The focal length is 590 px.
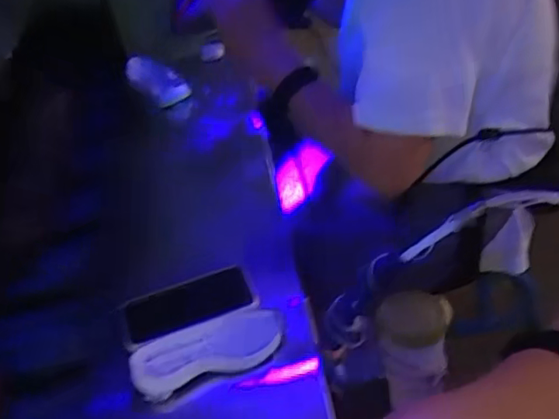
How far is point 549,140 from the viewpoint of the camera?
79.8 centimetres

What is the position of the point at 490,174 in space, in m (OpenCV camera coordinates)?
(0.285, -0.048, 0.792)

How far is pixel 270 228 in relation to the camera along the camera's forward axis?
1129mm

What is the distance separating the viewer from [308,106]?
2.329ft

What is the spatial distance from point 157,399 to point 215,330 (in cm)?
9.3

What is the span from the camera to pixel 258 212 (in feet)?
3.631

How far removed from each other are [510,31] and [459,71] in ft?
0.253

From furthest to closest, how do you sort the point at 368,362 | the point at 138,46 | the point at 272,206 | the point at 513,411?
the point at 138,46 > the point at 272,206 > the point at 368,362 > the point at 513,411

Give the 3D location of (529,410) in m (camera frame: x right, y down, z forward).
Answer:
(0.140, 0.112, 0.329)

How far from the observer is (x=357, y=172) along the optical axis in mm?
819

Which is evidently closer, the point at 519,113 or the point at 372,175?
the point at 519,113

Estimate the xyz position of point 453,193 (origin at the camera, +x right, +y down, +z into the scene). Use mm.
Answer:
(242, -22, 813)

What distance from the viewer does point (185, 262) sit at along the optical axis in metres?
1.120

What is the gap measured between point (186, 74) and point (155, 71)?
2.99 inches

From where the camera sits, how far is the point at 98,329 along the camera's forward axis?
78.5cm

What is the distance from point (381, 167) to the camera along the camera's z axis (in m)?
0.797

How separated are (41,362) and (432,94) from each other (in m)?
0.576

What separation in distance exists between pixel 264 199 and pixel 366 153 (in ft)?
1.137

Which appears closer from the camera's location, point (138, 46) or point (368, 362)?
point (368, 362)

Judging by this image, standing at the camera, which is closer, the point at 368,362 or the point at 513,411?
the point at 513,411

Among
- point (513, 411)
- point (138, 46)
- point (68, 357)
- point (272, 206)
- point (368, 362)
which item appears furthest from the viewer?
point (138, 46)

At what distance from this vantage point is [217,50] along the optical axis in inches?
48.37

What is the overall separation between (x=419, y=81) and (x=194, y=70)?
76.4 cm
